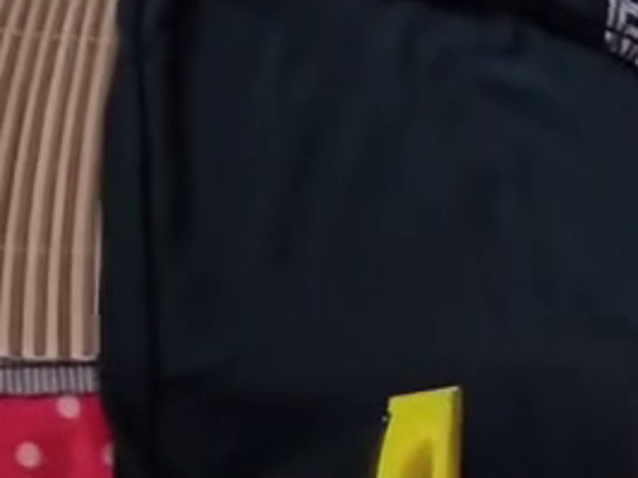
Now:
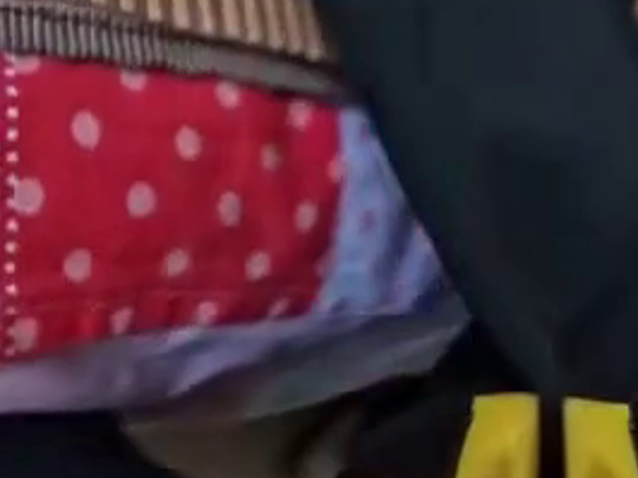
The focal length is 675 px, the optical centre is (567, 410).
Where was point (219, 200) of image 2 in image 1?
out of view
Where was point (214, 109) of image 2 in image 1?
[55, 422]
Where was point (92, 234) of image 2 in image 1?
out of view
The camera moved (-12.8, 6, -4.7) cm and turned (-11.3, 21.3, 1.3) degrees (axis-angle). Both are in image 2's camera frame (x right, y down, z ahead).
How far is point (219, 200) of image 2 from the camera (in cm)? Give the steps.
Same point in image 1: out of view, so can't triangulate
Estimated depth ~ 16.3 cm
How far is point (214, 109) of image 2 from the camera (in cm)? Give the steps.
Same point in image 1: (55, 422)
Lens distortion: too large to triangulate
Estimated depth ~ 15.5 cm
